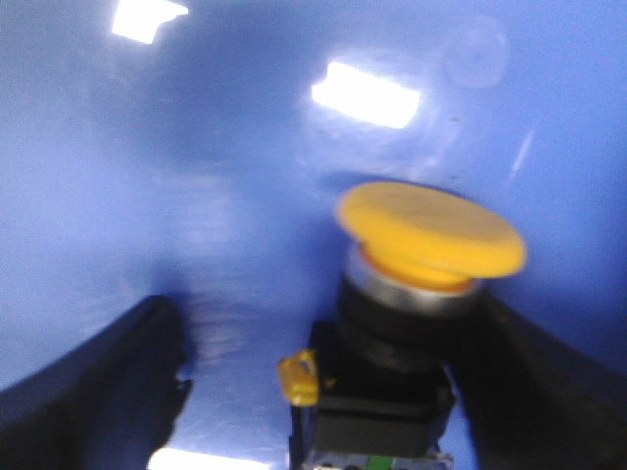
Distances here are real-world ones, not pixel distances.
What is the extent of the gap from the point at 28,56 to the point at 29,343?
0.067 meters

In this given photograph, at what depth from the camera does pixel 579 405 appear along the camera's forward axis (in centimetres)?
7.2

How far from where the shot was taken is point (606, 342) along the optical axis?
0.441 feet

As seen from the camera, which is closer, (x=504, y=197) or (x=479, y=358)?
(x=479, y=358)

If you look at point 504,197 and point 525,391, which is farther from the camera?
point 504,197

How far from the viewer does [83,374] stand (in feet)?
0.257

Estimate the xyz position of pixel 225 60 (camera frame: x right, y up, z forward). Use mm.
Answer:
(-19, 34, 106)

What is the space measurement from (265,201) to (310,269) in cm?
2.1

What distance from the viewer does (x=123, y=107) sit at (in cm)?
10.6

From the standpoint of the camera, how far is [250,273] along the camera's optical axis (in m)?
0.120

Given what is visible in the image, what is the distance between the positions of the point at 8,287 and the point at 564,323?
14.1 cm

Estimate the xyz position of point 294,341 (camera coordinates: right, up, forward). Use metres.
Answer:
(-0.005, -0.033, 0.126)

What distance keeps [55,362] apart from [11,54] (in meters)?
0.064

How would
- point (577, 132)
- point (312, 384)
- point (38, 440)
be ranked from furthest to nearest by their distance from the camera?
point (577, 132), point (312, 384), point (38, 440)

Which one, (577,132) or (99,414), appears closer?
(99,414)

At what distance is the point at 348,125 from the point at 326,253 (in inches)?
1.25

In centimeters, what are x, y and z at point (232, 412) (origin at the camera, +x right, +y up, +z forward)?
(-2.2, -5.4, 13.0)

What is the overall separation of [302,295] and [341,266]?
12 mm

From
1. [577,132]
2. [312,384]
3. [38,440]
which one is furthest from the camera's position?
[577,132]

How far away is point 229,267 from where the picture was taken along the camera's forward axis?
0.119 m

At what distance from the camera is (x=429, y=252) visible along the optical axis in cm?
9.1

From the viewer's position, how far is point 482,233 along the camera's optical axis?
0.317ft

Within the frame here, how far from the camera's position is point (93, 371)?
8.0 cm
